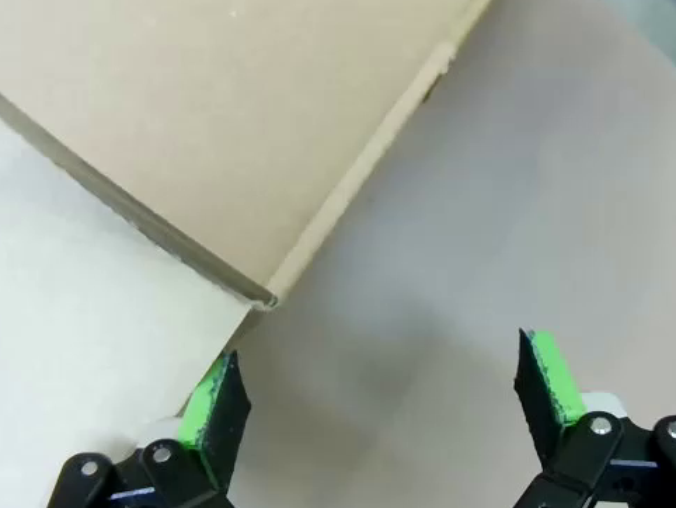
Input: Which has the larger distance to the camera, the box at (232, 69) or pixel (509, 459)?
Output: pixel (509, 459)
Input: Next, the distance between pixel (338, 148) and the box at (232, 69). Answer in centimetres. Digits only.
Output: 3.9
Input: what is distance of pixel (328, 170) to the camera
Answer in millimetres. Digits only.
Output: 139
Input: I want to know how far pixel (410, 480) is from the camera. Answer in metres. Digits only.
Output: 0.250
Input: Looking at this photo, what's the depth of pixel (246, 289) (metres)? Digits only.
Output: 0.137
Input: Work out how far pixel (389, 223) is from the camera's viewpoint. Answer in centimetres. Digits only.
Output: 25.9
